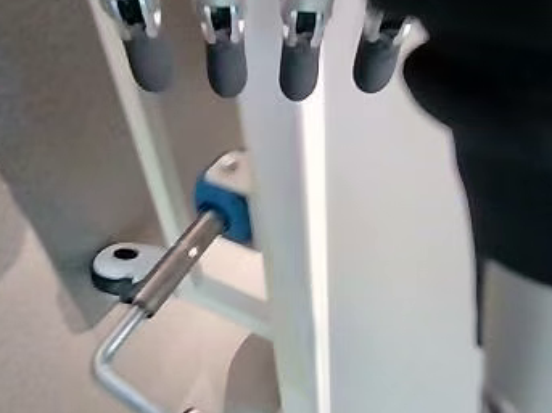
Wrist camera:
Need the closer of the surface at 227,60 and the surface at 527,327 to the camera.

surface at 527,327

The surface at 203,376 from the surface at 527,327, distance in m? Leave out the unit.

1.08

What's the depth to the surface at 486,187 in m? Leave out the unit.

0.06

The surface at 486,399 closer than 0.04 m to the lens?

Nope.

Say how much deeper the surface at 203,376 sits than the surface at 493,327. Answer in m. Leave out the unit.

0.99

